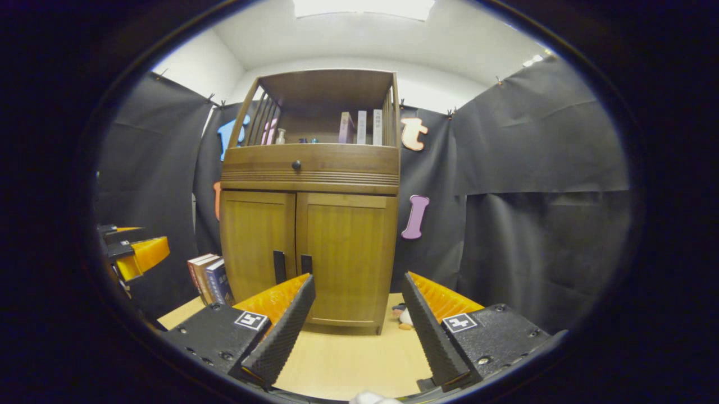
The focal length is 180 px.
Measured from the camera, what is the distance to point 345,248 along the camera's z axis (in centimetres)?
48.1

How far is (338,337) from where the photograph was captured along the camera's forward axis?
1.643 ft

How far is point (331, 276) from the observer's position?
1.588 ft

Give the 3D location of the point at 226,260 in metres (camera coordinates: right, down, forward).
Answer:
(-0.457, 0.208, 0.457)

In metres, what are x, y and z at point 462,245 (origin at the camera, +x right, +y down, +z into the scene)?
(0.677, 0.296, 1.027)

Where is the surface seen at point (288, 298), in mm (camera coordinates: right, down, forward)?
(-52, 75, 105)

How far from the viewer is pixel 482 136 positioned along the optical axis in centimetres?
79.7

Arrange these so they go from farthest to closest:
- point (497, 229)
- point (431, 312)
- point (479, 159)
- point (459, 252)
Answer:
point (459, 252) > point (479, 159) > point (497, 229) > point (431, 312)

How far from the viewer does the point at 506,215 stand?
634mm

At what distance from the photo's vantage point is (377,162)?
48.2 centimetres

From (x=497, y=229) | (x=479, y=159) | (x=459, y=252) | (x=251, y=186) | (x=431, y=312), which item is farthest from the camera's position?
(x=459, y=252)

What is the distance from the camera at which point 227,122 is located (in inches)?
32.92

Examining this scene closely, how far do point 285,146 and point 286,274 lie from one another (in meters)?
0.435

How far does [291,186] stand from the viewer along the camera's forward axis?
0.468 meters

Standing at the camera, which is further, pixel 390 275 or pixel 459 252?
pixel 459 252

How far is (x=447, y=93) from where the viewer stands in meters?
1.107

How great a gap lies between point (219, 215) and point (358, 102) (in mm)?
852

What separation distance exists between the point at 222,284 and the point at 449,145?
1.571 metres

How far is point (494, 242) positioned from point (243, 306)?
3.192 ft

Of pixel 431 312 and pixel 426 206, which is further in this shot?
pixel 426 206

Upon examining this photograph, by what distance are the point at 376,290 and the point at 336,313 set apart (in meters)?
0.171

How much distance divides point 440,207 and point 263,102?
47.72 inches

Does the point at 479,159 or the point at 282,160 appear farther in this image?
the point at 479,159
